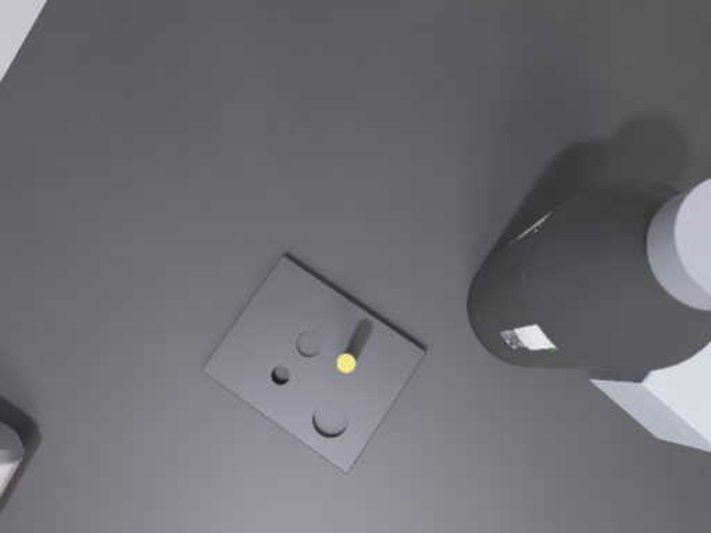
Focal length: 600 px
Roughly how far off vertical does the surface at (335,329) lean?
90 deg
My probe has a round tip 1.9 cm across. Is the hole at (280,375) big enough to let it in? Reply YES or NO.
NO
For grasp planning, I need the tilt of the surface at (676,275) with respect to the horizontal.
90 deg
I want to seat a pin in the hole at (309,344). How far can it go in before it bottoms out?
0.4 cm
